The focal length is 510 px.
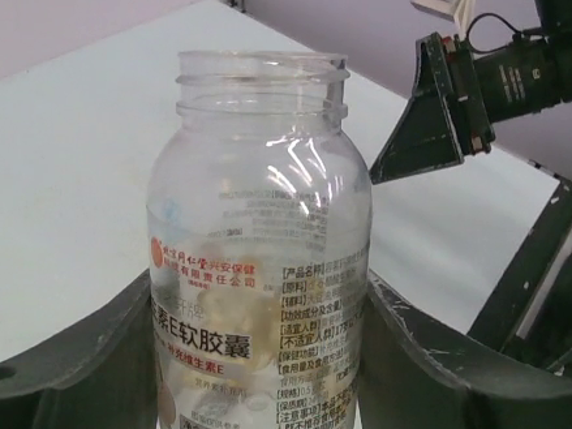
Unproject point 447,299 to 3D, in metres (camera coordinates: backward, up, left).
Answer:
(-0.575, -0.095, -0.180)

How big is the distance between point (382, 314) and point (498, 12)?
2.546 feet

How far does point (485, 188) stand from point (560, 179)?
15.3 centimetres

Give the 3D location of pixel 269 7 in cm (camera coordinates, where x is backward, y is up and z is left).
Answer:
(-100.0, 41.0, 3.4)

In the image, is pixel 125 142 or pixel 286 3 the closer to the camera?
pixel 125 142

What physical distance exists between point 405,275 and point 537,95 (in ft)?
0.838

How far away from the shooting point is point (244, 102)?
0.097 metres

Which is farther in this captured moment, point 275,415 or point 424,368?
point 275,415

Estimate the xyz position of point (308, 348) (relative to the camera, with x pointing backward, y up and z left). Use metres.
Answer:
(-0.105, -0.027, -0.004)

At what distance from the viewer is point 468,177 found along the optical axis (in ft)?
2.379

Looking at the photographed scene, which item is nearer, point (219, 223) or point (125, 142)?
point (219, 223)

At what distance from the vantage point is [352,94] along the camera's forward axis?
822 mm

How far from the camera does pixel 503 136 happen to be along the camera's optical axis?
0.845m

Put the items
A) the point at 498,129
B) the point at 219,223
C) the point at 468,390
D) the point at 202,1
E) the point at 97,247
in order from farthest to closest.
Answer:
the point at 202,1 > the point at 498,129 > the point at 97,247 > the point at 219,223 > the point at 468,390

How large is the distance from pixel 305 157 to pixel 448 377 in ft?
0.156

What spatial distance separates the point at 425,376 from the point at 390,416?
0.026 metres

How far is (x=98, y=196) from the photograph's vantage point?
23.37 inches

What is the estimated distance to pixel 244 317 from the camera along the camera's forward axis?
0.100m

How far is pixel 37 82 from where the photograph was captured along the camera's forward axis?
0.712 metres

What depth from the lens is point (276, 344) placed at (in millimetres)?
102

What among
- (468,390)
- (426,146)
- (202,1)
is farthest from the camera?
(202,1)

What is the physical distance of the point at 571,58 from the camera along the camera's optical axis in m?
0.380

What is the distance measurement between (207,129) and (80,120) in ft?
2.104
